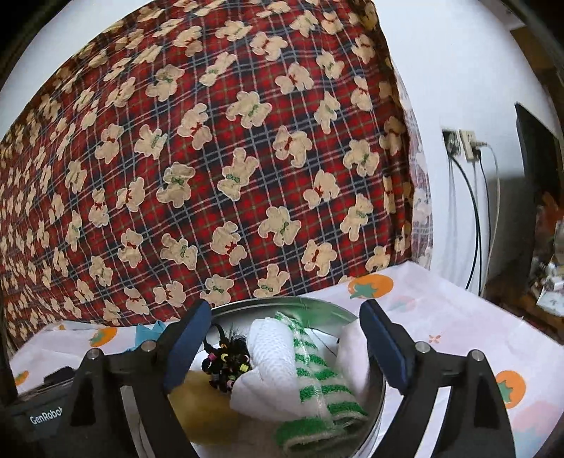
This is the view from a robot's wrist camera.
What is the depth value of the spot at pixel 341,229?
The spot at pixel 341,229 sits about 40.4 centimetres away.
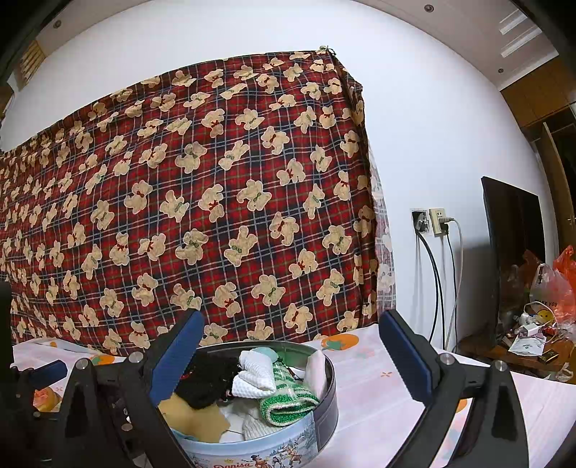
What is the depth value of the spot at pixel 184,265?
The spot at pixel 184,265 sits about 42.8 centimetres away.
